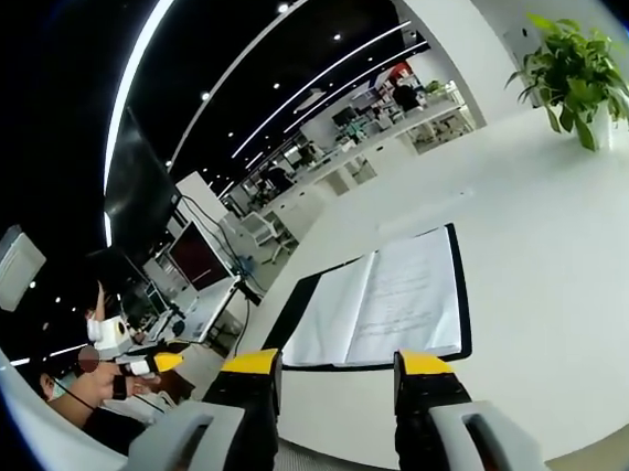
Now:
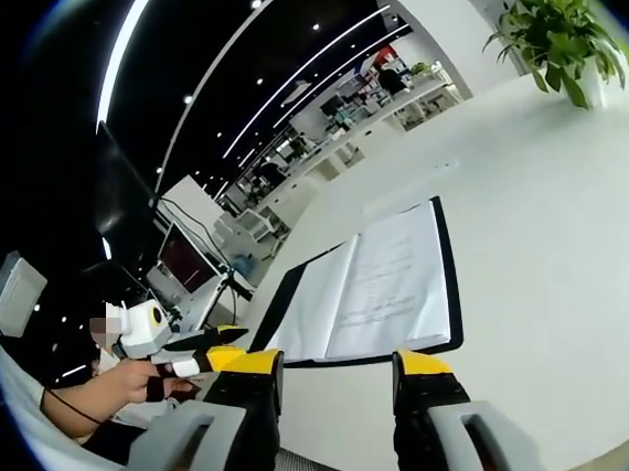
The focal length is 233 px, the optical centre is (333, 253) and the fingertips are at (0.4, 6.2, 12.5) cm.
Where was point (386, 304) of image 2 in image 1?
[404, 318]
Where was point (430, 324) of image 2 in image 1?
[445, 337]
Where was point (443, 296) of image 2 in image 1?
[456, 312]
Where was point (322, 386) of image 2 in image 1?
[332, 387]
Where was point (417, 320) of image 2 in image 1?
[433, 333]
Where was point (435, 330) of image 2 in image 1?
[448, 341]
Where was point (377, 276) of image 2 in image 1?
[396, 292]
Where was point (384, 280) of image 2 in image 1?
[403, 296]
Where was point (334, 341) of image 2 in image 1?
[354, 348]
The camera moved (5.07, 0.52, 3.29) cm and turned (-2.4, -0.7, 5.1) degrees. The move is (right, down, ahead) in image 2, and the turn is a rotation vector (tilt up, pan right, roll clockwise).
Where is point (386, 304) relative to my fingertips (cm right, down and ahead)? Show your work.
Match in image 1: (404, 318)
Lens distortion: too large to triangulate
Depth by eye ≈ 31.3 cm
Right of the camera ≈ 7.5 cm
Down from the camera ≈ 7.2 cm
Offset = (right, down, depth) - fingertips = (7.5, 7.2, 31.3) - (0.4, 6.2, 12.5) = (7.1, 1.0, 18.8) cm
Would closing now pinch that exact spot? no
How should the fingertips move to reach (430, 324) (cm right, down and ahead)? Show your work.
Match in image 1: (445, 337)
Lens distortion: too large to triangulate
Depth by eye ≈ 23.7 cm
Right of the camera ≈ 11.0 cm
Down from the camera ≈ 8.1 cm
Offset = (right, down, depth) - fingertips = (11.0, 8.1, 23.7) - (0.4, 6.2, 12.5) = (10.6, 1.9, 11.2) cm
Would closing now pinch that exact spot? no
